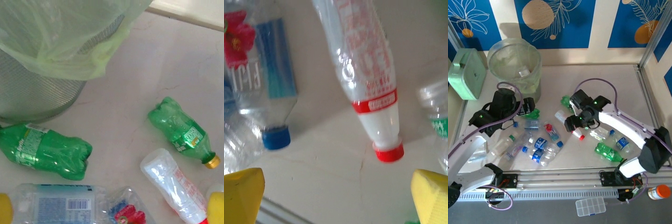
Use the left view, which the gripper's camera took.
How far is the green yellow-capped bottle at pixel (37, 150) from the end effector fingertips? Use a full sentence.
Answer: From the fingertips, the distance to the green yellow-capped bottle at pixel (37, 150) comes to 0.201 m.
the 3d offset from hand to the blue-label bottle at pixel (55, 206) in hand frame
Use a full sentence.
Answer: For the tool tip to get to the blue-label bottle at pixel (55, 206), move it 0.065 m to the left, 0.131 m down and 0.120 m forward.
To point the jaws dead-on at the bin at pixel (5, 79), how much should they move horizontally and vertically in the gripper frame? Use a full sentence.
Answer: Before approaching the bin at pixel (5, 79), the arm must first move 0.101 m to the left and 0.026 m up.
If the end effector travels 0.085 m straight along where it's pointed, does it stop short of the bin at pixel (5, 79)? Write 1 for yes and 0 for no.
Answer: 1
